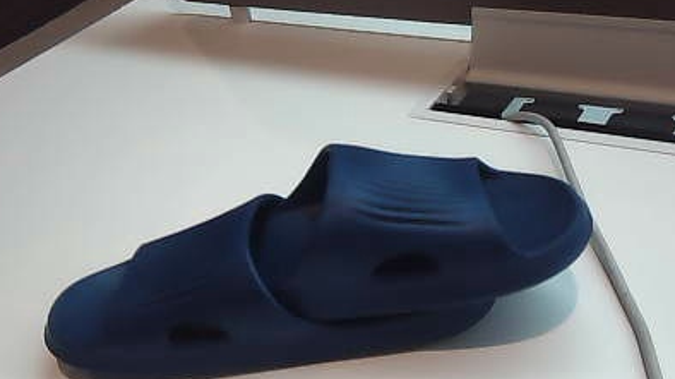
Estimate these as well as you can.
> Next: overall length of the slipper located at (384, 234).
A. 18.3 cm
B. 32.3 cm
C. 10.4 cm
A.
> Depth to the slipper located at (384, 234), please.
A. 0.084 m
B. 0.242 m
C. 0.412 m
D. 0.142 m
C.
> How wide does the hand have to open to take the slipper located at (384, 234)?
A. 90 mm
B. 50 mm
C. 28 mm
A.
